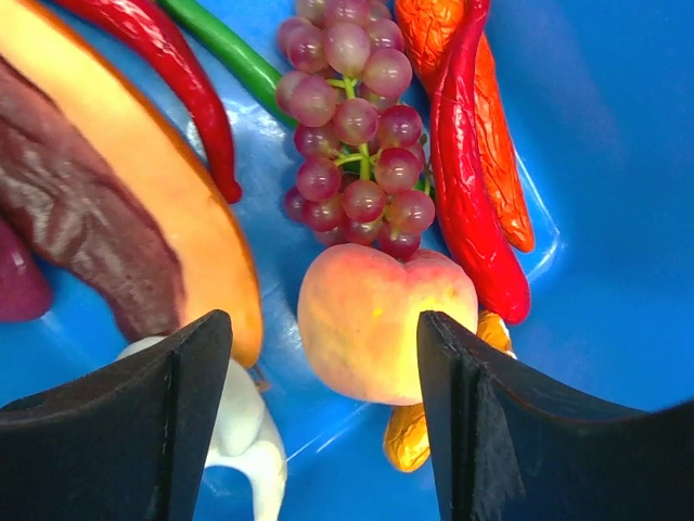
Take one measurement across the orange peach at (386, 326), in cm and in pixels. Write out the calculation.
Actual size ≈ 5.9 cm
Endpoints: (381, 403), (391, 257)
Size in pixels = √((391 - 381)² + (403 - 257)²) = 146 px
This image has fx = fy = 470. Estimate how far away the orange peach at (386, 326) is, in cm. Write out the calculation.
Depth = focal length × actual size / size in pixels = 470 × 5.9 / 146 = 19.0 cm
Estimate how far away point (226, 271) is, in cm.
20.2
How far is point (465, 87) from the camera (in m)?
0.192
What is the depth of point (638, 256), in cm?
22.3
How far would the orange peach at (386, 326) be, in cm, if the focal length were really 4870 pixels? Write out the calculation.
Depth = focal length × actual size / size in pixels = 4870 × 5.9 / 146 = 196.8 cm
